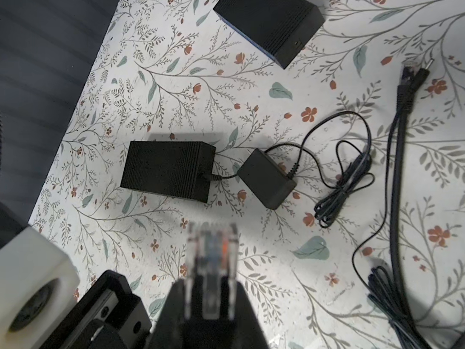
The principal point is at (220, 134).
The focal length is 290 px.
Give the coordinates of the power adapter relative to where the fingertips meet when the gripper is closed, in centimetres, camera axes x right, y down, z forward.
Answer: (5.8, -0.8, 19.0)
